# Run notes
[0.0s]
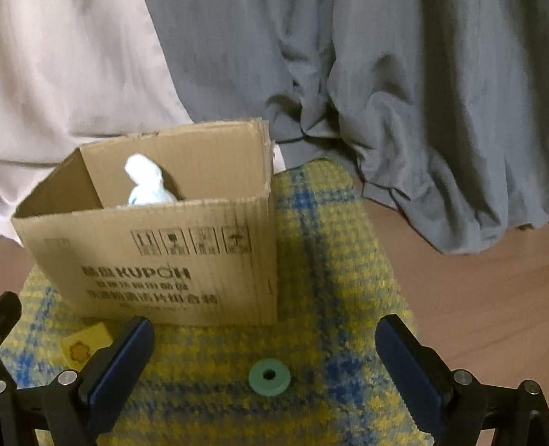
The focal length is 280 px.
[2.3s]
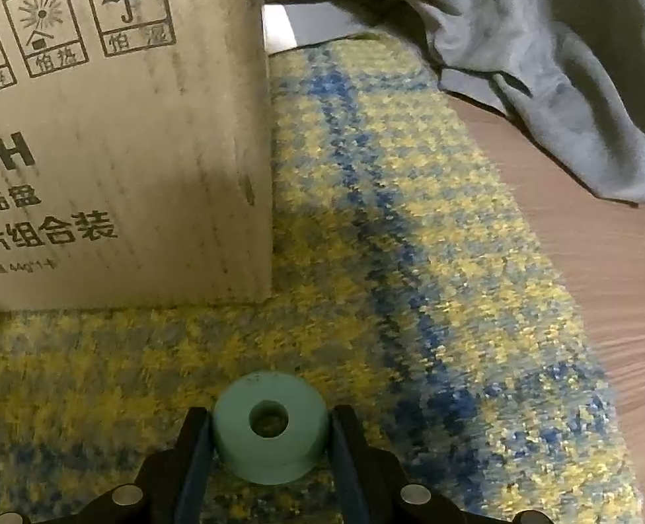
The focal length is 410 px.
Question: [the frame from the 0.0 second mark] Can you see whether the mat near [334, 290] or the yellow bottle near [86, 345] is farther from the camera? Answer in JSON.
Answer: {"answer": "mat"}

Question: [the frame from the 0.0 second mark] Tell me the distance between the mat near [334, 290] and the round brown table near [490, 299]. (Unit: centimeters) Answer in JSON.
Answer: {"answer_cm": 20.6}

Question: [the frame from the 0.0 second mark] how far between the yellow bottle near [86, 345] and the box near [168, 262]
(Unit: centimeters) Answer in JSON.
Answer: {"answer_cm": 13.4}

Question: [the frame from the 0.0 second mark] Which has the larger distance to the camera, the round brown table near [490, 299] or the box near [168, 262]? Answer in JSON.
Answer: {"answer": "round brown table"}

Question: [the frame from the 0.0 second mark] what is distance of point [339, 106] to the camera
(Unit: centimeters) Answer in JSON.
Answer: {"answer_cm": 33.7}

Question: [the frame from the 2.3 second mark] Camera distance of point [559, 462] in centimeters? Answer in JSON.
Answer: {"answer_cm": 12.0}

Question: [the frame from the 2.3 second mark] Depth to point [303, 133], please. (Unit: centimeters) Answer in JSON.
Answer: {"answer_cm": 24.9}

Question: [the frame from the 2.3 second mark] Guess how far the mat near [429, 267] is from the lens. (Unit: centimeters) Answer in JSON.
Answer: {"answer_cm": 17.9}

